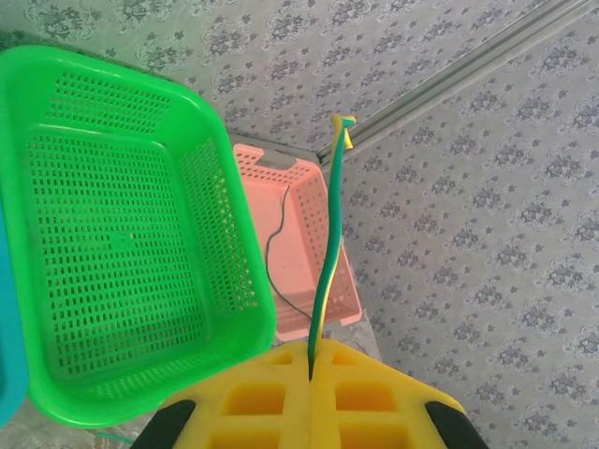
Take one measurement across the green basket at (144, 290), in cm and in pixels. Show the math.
True size ≈ 26.1 cm
Edges: (9, 244), (248, 210)
Size in pixels = √((248 - 9)² + (244 - 210)²) = 241 px
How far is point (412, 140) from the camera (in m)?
0.793
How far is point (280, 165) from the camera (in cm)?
64.1
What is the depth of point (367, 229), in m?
0.865
